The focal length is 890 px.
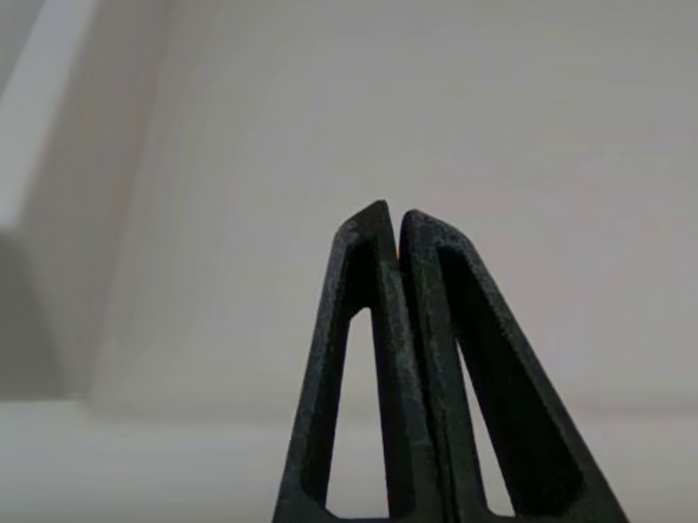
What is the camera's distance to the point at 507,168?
30.9 cm

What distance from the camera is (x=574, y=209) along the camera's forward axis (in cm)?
29.6

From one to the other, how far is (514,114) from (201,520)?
19.6cm

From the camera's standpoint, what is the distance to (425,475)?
8.5cm

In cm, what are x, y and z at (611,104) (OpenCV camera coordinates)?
(9.9, -6.0, 33.9)

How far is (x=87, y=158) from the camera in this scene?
0.824 ft

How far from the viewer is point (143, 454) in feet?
0.706

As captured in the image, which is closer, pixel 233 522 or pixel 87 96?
pixel 233 522

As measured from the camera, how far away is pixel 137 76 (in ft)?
1.035

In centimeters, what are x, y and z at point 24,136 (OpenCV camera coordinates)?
(-8.0, -3.1, 21.8)

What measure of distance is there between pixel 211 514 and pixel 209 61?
203 mm

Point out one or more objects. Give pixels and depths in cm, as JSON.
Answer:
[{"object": "counter", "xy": [626, 123], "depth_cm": 33.1}]

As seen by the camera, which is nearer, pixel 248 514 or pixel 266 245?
pixel 248 514

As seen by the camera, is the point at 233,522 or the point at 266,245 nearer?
the point at 233,522

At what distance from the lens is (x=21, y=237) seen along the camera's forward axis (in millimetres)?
199

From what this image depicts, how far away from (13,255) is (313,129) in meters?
0.145

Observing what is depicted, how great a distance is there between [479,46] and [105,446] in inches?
9.07

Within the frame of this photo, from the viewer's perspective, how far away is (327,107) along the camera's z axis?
0.333m
